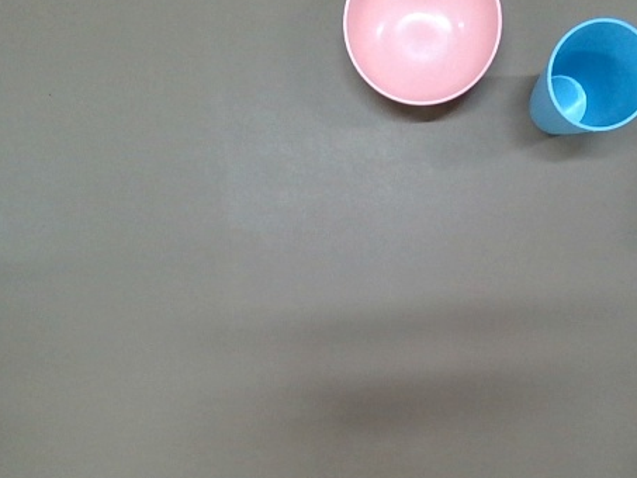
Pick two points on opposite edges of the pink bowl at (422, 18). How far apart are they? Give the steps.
Actual span ≈ 13.4 cm
Edges: (343, 32), (499, 32)
Span in the image = 499 − 343 = 156 px
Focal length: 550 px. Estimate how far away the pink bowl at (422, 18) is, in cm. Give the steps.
Distance = focal length × actual span ÷ span in the image = 550 × 13.4 ÷ 156 = 47.2 cm
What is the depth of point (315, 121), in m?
0.528
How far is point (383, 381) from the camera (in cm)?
56.0
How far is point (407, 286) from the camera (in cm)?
54.7
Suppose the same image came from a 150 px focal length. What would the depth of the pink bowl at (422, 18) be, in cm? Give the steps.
Distance = focal length × actual span ÷ span in the image = 150 × 13.4 ÷ 156 = 12.9 cm
